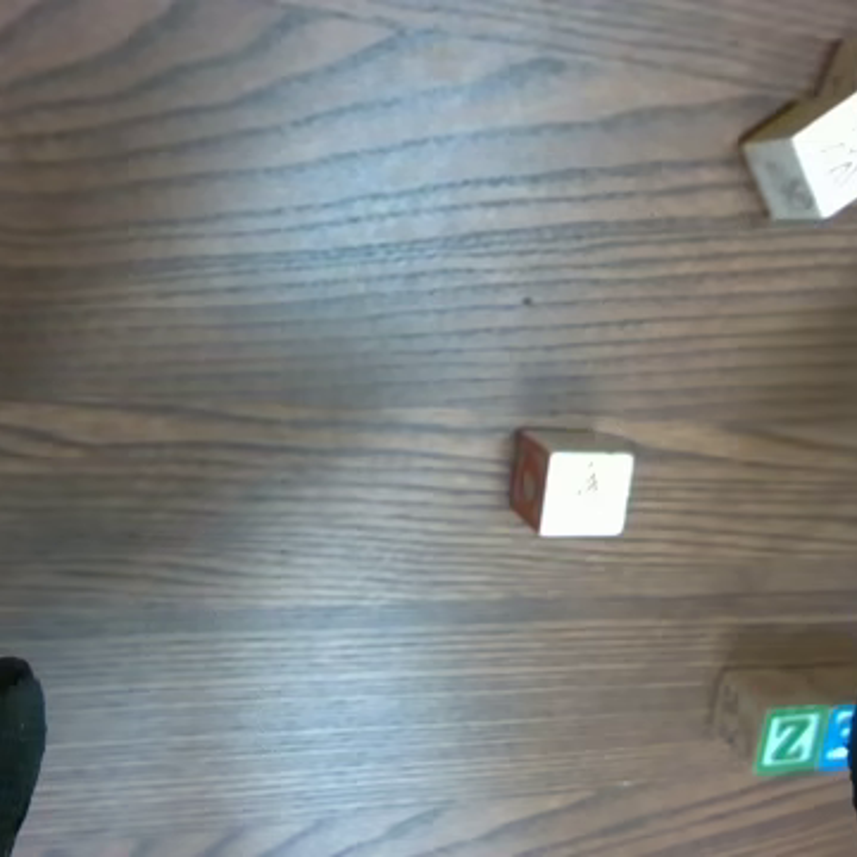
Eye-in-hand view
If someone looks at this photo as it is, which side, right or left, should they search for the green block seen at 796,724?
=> Right
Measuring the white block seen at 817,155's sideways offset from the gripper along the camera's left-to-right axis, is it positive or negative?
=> Positive
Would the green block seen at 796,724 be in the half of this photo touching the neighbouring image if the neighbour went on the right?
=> Yes
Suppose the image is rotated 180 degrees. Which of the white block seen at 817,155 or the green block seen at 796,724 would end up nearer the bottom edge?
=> The white block
